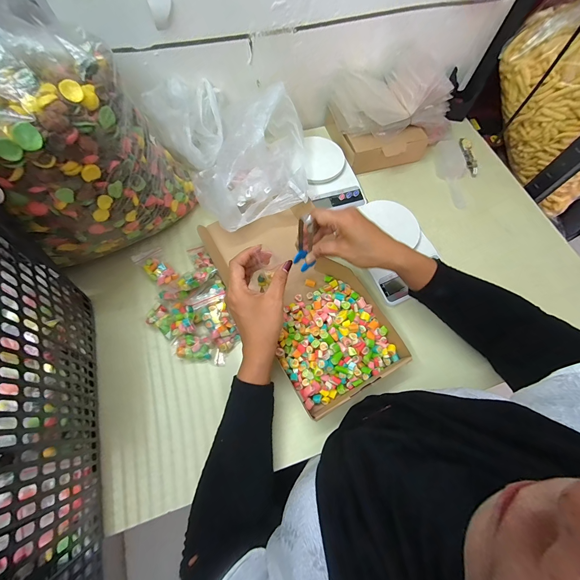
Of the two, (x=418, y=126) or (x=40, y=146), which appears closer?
(x=40, y=146)

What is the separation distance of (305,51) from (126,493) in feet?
2.41

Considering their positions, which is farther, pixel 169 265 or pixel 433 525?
pixel 169 265

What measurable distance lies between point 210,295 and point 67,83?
0.28 m

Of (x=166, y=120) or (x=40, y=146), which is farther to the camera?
(x=166, y=120)

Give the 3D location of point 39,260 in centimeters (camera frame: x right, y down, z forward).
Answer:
(-29.7, -3.5, 33.2)

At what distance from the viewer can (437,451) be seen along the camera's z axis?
23.4 cm

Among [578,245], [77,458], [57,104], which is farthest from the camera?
[578,245]

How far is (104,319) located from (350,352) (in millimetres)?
386

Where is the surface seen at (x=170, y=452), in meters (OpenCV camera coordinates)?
(-0.163, 0.222, 0.382)

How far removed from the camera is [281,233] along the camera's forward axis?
51.8cm

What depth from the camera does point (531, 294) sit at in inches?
20.30

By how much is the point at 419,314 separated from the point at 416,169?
0.33 m

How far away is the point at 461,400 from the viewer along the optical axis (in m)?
0.28

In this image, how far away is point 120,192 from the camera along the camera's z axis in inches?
14.14

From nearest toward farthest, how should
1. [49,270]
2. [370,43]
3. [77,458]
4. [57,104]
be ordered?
[57,104]
[77,458]
[49,270]
[370,43]

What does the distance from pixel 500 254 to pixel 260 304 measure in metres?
0.49

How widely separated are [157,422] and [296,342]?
8.91 inches

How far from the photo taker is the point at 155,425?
1.287 feet

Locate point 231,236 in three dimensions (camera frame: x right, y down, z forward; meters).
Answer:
(-0.105, -0.096, 0.503)

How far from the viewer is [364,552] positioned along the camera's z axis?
19.1 centimetres

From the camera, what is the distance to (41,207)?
1.025 ft

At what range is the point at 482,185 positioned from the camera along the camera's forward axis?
1.848ft
